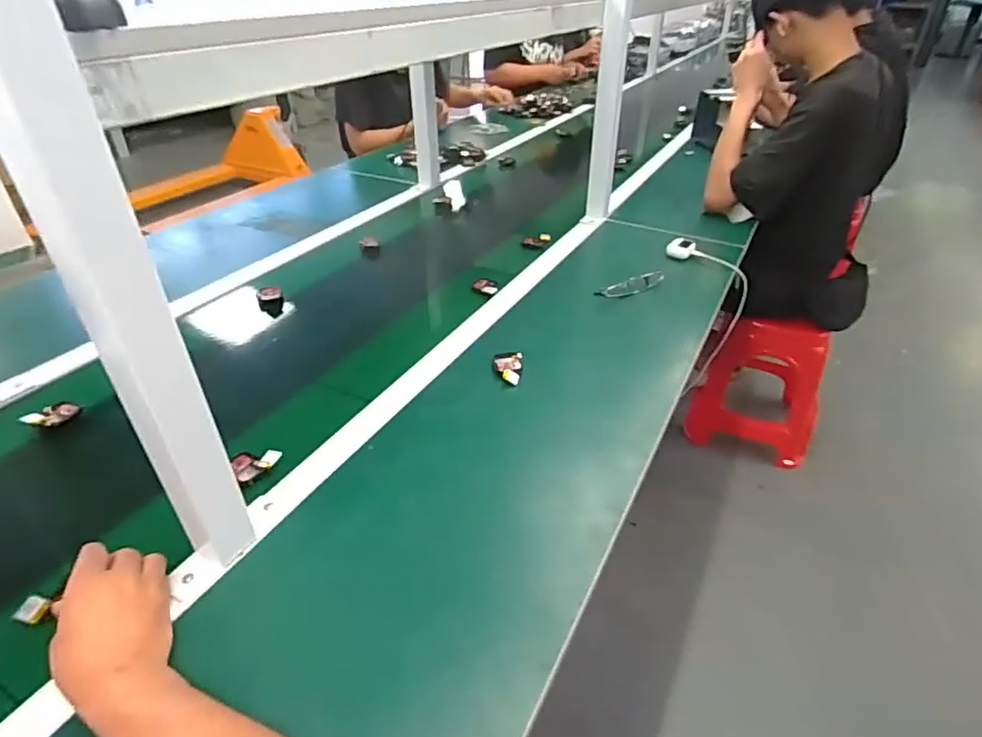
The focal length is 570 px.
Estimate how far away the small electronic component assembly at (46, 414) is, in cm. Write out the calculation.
Edges: (27, 425), (81, 407)
Actual size ≈ 7.0 cm
Size in the image = √((81 − 27)² + (425 − 407)²) = 57 px
Depth = focal length × actual size / size in the image = 570 × 7.0 / 57 = 70.0 cm
